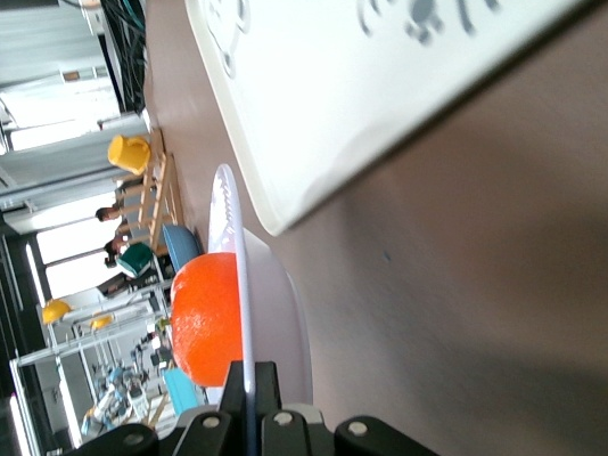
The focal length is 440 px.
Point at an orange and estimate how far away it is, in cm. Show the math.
Position in the image: (205, 292)
Edges: (201, 256), (210, 385)
Apparent size = √((210 − 201)² + (385 − 256)²) = 129 px
True size ≈ 6.2 cm
Depth = focal length × true size ÷ apparent size = 440 × 6.2 ÷ 129 = 21.1 cm
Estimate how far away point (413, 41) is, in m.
0.183
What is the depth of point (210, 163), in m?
0.632
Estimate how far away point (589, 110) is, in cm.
12.9
